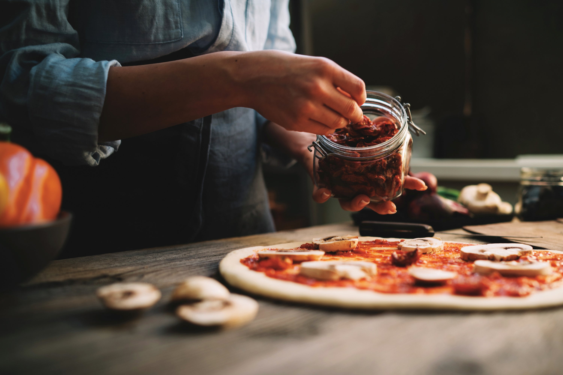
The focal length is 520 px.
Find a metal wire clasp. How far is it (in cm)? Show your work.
Position in the image: (409, 117)
Opposite edges: (394, 97), (425, 134)
Apparent size = √((425 - 394)² + (134 - 97)²) = 48 px
Physical size ≈ 4.9 cm
Depth = focal length × physical size / apparent size = 520 × 4.9 / 48 = 53.1 cm
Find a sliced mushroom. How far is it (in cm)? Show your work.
Position in the image: (220, 311)
Opposite edges: (176, 314), (257, 308)
Apparent size = √((257 - 176)² + (314 - 308)²) = 81 px
Physical size ≈ 5.3 cm
Depth = focal length × physical size / apparent size = 520 × 5.3 / 81 = 34.0 cm
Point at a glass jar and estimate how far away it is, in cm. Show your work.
Position in the image: (370, 159)
Opposite edges: (333, 195), (409, 110)
Apparent size = √((409 - 333)² + (195 - 110)²) = 114 px
Physical size ≈ 11.0 cm
Depth = focal length × physical size / apparent size = 520 × 11.0 / 114 = 50.2 cm
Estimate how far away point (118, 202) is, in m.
0.564
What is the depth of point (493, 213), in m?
0.682
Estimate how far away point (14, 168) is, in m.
0.345
